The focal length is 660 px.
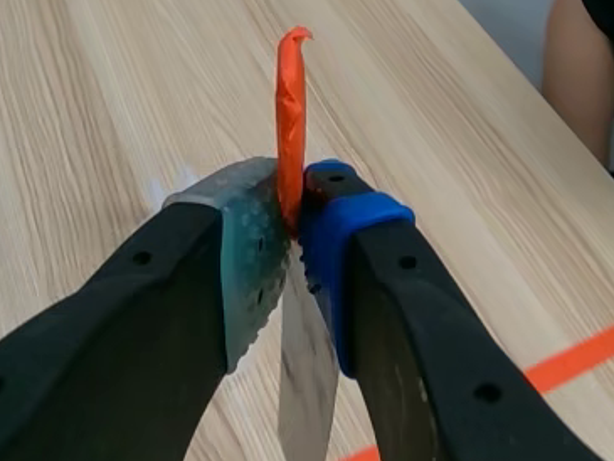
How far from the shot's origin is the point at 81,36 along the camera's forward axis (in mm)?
580

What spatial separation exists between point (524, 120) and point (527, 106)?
21mm

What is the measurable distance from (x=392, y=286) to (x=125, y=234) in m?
0.418

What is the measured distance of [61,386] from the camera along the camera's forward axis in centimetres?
6.9

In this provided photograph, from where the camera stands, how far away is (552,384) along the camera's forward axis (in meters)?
0.460

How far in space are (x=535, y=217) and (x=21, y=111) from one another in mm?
424

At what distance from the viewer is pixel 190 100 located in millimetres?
557

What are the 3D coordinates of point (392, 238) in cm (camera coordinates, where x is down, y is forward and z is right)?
(0.1, 9.8, 1.3)

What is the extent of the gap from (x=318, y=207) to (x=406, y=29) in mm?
583

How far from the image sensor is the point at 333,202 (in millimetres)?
109

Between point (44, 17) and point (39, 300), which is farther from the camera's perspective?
point (44, 17)

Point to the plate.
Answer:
(301, 402)

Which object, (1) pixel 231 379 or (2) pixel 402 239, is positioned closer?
(2) pixel 402 239

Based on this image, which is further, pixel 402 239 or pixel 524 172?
pixel 524 172

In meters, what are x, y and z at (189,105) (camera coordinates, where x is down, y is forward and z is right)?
(-0.106, 0.555, -0.098)

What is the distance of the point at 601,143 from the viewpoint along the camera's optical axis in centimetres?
68.4

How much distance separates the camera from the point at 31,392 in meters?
0.067

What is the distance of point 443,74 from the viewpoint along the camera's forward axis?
62.3 centimetres
